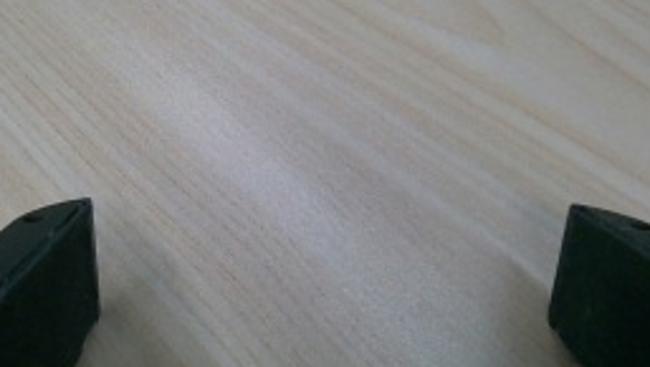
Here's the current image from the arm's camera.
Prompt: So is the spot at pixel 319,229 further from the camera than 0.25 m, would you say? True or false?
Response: false

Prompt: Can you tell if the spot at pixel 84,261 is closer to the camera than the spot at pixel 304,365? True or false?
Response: true

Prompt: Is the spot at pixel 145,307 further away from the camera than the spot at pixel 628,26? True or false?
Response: false

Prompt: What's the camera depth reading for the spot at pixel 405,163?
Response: Roughly 0.120 m from the viewpoint.

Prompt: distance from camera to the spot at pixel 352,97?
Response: About 0.127 m.

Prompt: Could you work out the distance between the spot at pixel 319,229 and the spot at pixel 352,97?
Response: The distance is about 0.034 m.

